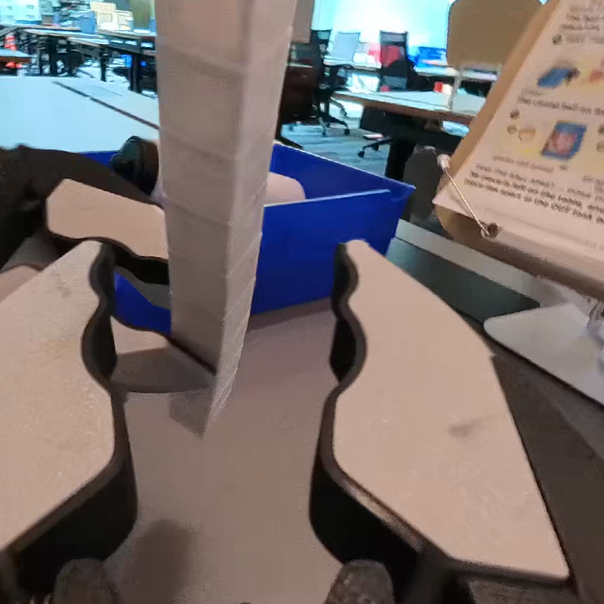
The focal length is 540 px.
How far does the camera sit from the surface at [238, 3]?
I'd estimate 87 millimeters.
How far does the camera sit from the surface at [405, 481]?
I'd estimate 74 millimeters.
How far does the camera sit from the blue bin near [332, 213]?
I'd estimate 458 millimeters.
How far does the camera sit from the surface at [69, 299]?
I'd estimate 99 millimeters.
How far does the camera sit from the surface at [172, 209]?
I'd estimate 130 millimeters.
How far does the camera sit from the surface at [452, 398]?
I'd estimate 88 millimeters.
